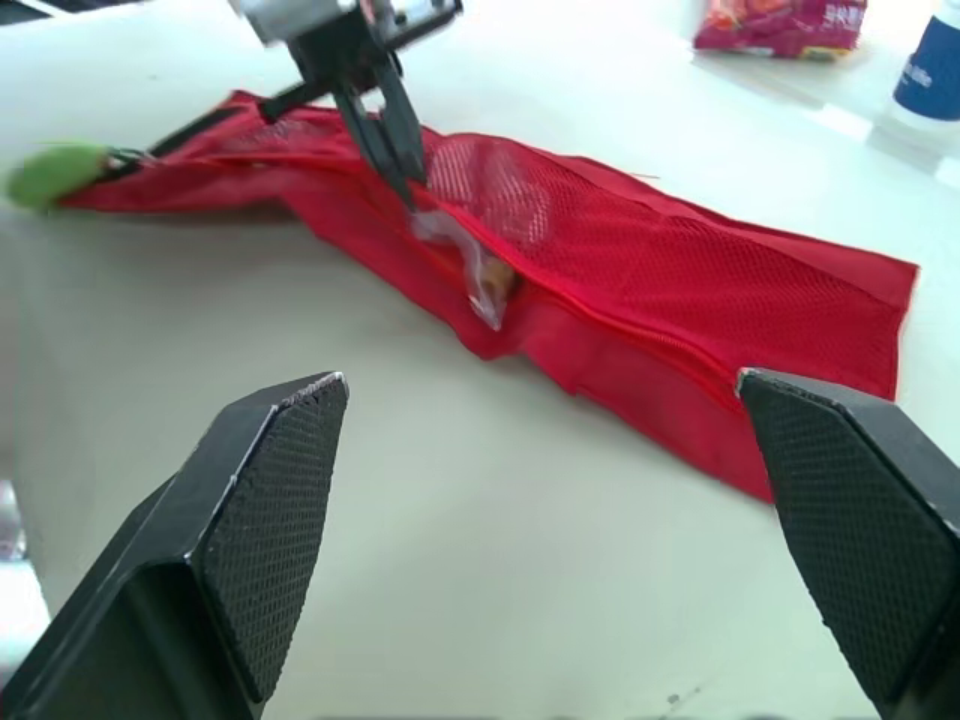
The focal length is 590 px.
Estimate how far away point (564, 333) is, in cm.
28.4
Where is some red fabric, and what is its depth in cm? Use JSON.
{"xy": [651, 296], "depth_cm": 30.3}
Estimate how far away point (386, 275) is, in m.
0.32
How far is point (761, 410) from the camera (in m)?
0.10
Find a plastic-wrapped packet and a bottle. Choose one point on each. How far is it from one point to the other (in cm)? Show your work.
Plastic-wrapped packet: pixel (491, 278), depth ≈ 30.3 cm
Bottle: pixel (927, 90), depth ≈ 43.5 cm
Difference in the image plane ≈ 37.1 cm
Depth difference = 43.5 - 30.3 = 13.2 cm
Total distance = √(difference in the image plane² + depth difference²) = √(37.1² + 13.2²) = 39.4 cm
